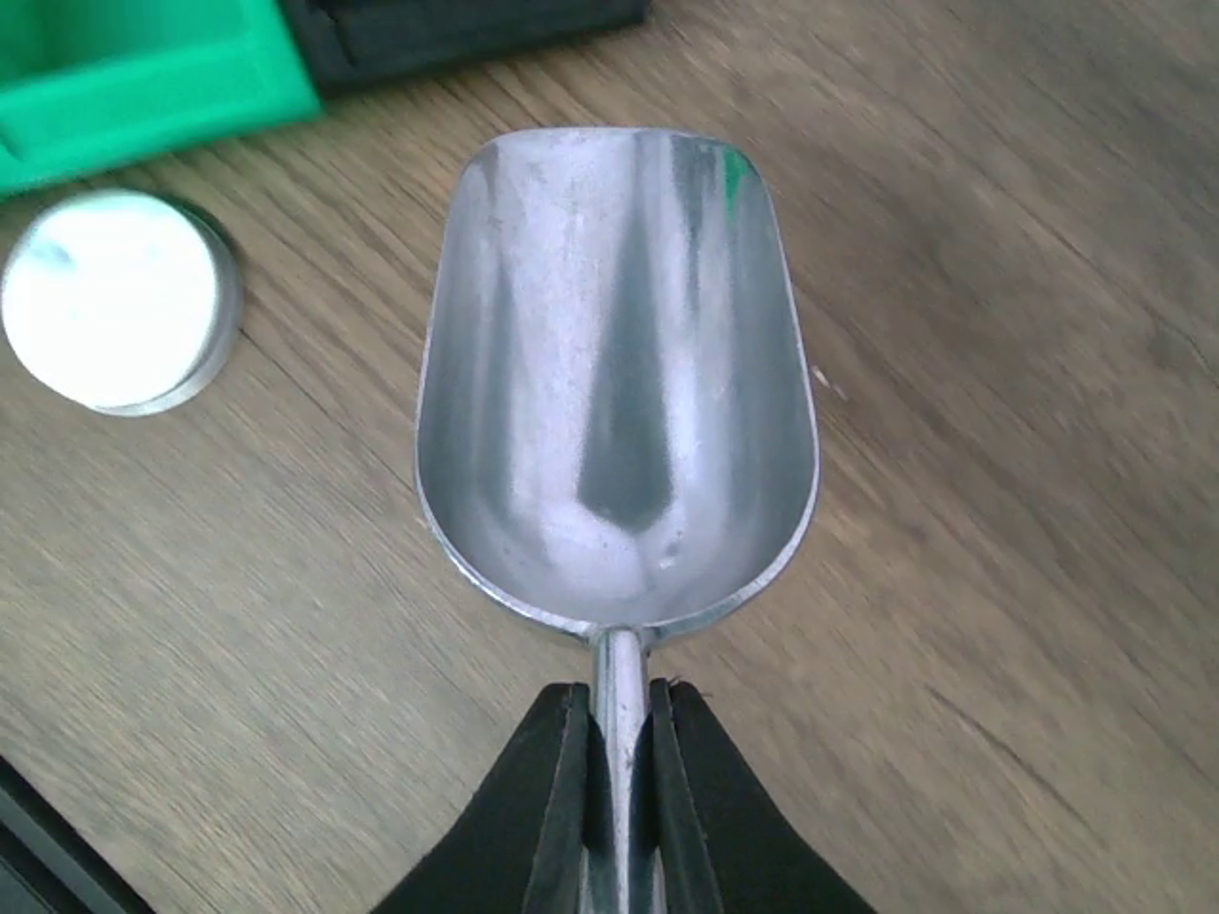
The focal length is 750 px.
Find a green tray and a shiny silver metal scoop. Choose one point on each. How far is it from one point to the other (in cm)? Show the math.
Green tray: pixel (111, 84), depth ≈ 24.8 cm
Shiny silver metal scoop: pixel (616, 438), depth ≈ 11.4 cm
Difference across the image ≈ 20.8 cm
Depth difference = 24.8 - 11.4 = 13.4 cm
Straight-line distance = √(difference across the image² + depth difference²) = √(20.8² + 13.4²) = 24.7 cm
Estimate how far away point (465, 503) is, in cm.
10.3
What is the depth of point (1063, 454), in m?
0.27
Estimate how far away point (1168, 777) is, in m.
0.26
